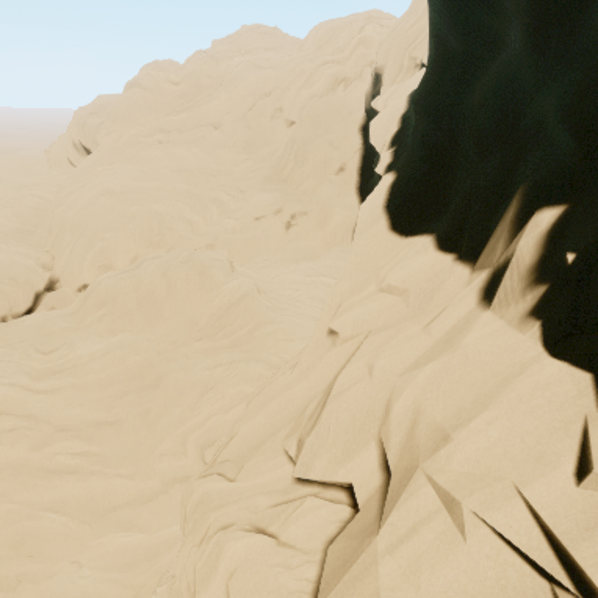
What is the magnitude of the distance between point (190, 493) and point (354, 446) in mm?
3435

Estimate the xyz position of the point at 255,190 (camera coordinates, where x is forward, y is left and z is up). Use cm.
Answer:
(3312, 291, 736)

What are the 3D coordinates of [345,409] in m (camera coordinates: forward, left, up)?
(7.02, -0.63, -1.50)

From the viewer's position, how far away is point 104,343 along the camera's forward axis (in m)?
24.2

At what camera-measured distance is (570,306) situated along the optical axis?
496 cm

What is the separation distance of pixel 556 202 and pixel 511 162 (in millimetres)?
1493

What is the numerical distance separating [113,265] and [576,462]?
3048 centimetres

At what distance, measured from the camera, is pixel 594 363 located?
459 centimetres

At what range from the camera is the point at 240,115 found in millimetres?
34966

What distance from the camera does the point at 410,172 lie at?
10.2m

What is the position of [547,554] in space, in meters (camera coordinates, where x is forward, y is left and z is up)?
(3.89, -1.86, -1.91)

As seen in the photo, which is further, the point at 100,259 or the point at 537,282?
the point at 100,259

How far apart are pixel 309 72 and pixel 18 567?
3220 cm

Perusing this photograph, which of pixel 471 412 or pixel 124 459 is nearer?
pixel 471 412

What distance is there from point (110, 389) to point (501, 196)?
66.3ft

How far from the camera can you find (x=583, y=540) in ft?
12.0

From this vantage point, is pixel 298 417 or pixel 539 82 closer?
pixel 539 82

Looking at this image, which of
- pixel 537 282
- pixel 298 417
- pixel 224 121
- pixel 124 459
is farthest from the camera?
pixel 224 121

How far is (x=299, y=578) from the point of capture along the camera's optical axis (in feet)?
19.9

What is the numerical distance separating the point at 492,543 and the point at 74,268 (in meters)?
31.0

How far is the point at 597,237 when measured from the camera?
4.74 meters

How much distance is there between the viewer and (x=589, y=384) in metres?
4.59

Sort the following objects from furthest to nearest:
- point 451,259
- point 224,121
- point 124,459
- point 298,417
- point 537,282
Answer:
point 224,121 → point 124,459 → point 298,417 → point 451,259 → point 537,282
